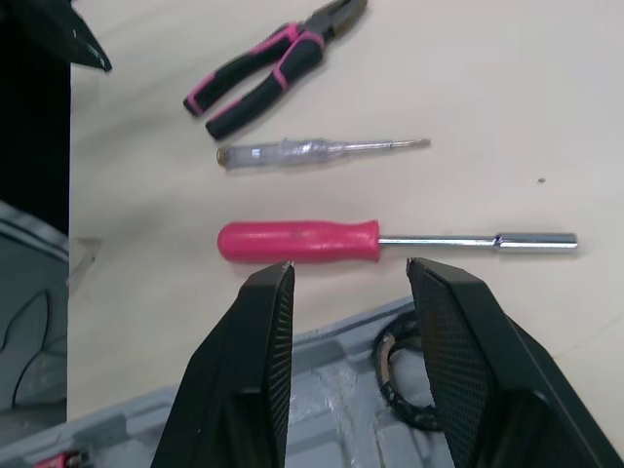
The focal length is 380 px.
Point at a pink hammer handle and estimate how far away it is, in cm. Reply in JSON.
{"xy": [274, 241], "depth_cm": 20.5}
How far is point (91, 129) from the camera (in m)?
0.32
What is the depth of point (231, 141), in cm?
27.5
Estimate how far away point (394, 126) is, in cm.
24.9
